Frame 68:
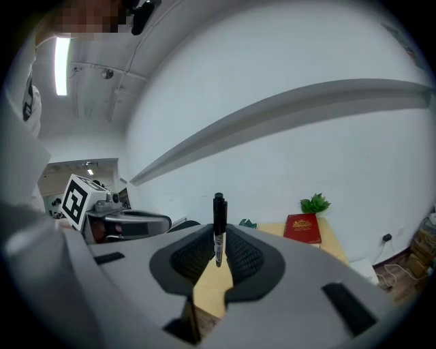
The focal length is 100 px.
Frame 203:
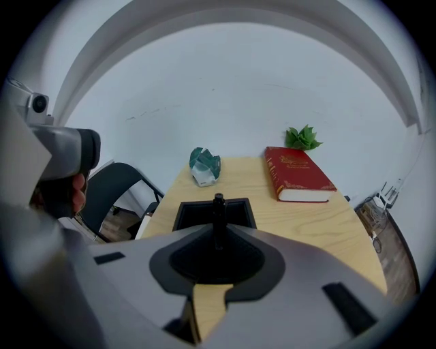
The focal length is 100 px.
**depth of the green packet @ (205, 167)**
Roughly 295 mm.

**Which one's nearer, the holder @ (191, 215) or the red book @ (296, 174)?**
The holder.

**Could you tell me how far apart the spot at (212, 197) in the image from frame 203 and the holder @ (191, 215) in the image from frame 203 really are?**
Roughly 156 mm.

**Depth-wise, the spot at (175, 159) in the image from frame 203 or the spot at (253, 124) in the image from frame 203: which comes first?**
The spot at (253, 124) in the image from frame 203.

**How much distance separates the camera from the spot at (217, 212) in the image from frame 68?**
Roughly 107 mm.

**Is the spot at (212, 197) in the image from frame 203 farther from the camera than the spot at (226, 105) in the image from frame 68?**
No.

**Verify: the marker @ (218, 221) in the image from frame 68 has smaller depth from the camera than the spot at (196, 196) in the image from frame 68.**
Yes.

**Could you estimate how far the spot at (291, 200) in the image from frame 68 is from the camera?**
Roughly 580 mm.

